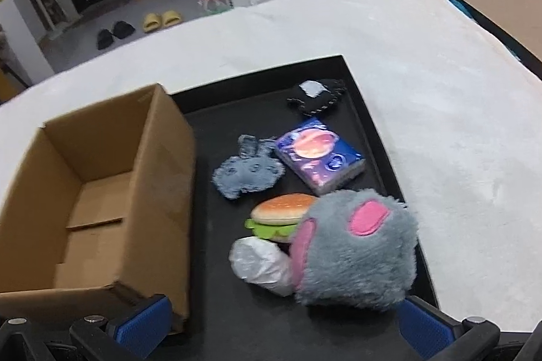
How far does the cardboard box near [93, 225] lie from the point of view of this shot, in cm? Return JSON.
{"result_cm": 31}
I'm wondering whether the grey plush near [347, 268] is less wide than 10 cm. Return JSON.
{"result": true}
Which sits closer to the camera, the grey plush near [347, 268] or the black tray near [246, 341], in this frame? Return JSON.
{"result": "grey plush"}
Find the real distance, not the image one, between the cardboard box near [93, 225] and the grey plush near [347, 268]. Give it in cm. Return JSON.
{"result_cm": 25}
